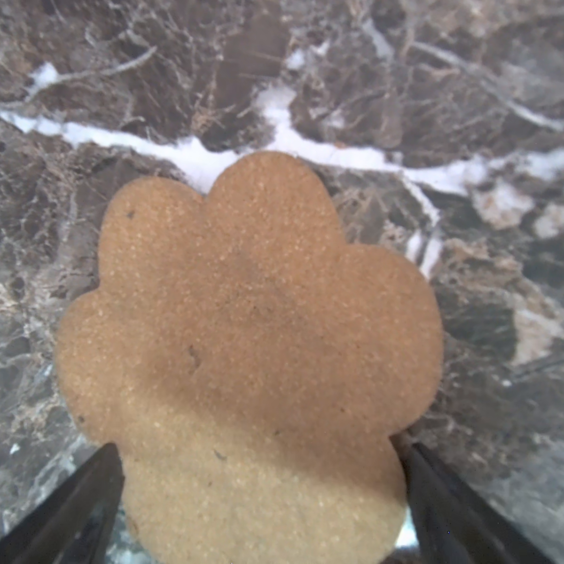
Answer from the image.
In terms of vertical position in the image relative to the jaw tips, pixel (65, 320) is further up.
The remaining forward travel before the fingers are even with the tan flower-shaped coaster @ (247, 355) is 0.5 inches.
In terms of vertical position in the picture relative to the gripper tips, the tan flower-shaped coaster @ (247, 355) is further up.
